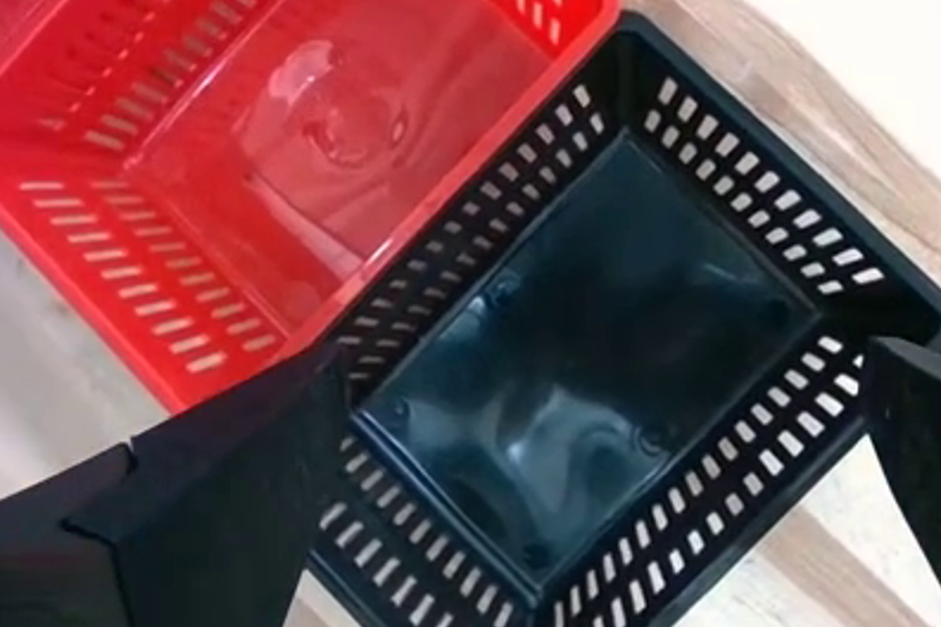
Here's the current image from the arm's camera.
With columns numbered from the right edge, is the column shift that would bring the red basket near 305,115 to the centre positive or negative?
negative

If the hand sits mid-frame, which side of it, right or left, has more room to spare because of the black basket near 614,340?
left

